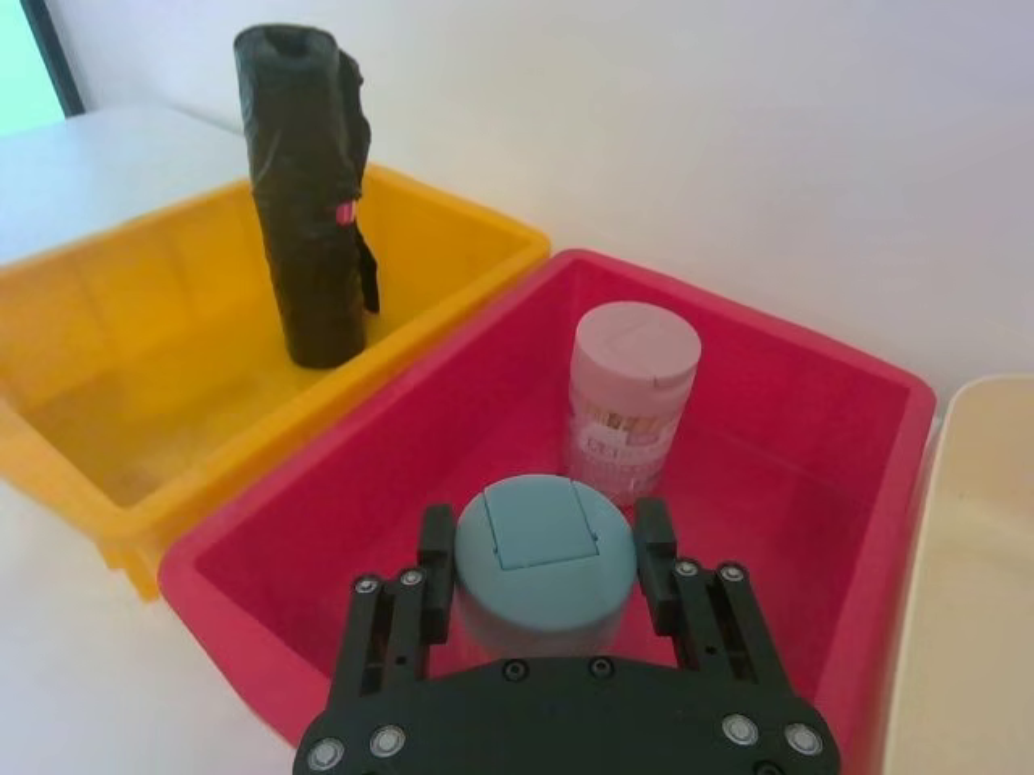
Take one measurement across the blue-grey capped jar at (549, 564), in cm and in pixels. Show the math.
Real size ≈ 4.5 cm
Edges: (458, 568), (635, 561)
Size in pixels = √((635 − 458)² + (568 − 561)²) = 177 px
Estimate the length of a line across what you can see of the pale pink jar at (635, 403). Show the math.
Real size ≈ 4.5 cm
Edges: (569, 387), (681, 415)
Size in pixels = √((681 − 569)² + (415 − 387)²) = 115 px
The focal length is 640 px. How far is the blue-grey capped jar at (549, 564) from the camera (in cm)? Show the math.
Depth = focal length × real size / size in pixels = 640 × 4.5 / 177 = 16.3 cm
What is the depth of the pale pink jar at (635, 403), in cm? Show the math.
Depth = focal length × real size / size in pixels = 640 × 4.5 / 115 = 25.0 cm
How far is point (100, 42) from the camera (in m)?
0.650
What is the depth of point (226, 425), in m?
0.312
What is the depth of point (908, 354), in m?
0.347
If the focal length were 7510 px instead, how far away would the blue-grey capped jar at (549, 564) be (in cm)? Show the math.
Depth = focal length × real size / size in pixels = 7510 × 4.5 / 177 = 190.9 cm
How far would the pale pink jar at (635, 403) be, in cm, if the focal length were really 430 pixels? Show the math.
Depth = focal length × real size / size in pixels = 430 × 4.5 / 115 = 16.8 cm
